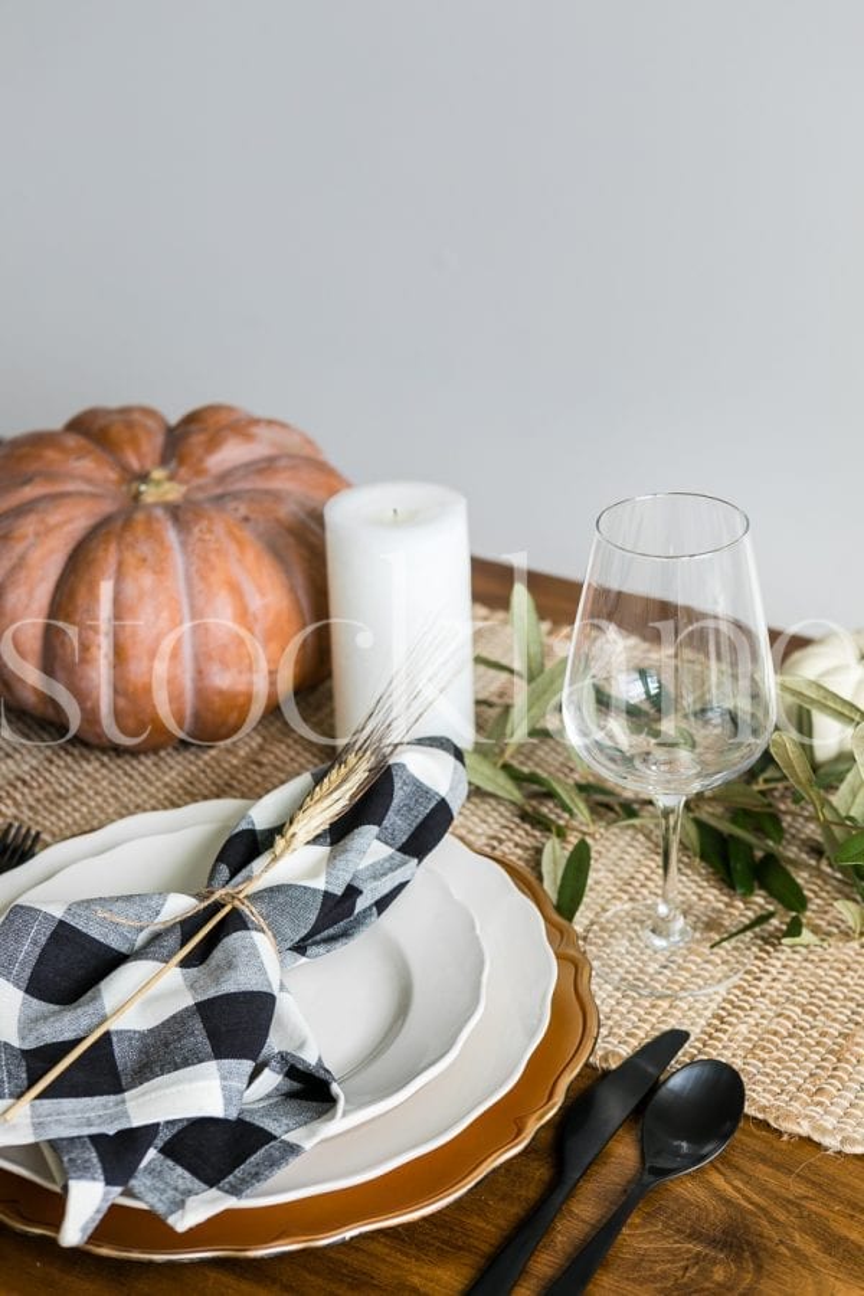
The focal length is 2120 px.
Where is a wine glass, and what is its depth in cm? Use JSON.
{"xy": [667, 706], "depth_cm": 92.7}
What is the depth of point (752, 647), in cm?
89.6
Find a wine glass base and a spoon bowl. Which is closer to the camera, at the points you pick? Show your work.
Wine glass base: at (671, 964), depth ≈ 95.0 cm
Spoon bowl: at (691, 1118), depth ≈ 85.6 cm
Depths: 85.6 < 95.0
Closer to the camera: spoon bowl
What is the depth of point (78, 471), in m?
1.168
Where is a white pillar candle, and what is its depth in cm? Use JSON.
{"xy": [399, 596], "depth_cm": 107.2}
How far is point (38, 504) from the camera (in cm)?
114.0
